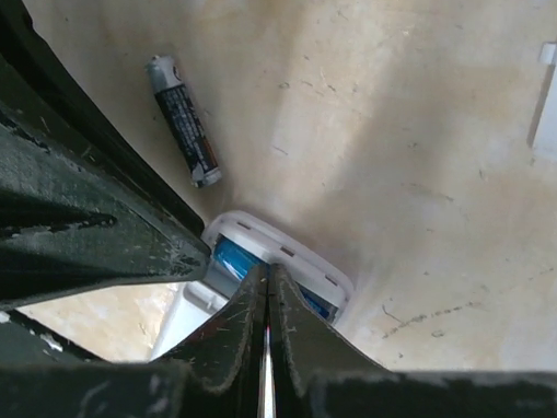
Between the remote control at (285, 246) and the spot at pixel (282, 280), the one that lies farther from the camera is the remote control at (285, 246).
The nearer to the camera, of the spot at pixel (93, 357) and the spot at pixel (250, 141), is the spot at pixel (250, 141).
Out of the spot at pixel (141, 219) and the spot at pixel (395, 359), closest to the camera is the spot at pixel (141, 219).
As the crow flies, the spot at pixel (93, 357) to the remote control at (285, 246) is 131mm.
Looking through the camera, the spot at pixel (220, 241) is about 155mm away.
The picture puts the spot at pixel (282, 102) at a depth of 142mm.
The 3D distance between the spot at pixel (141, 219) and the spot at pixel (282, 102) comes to 53mm.
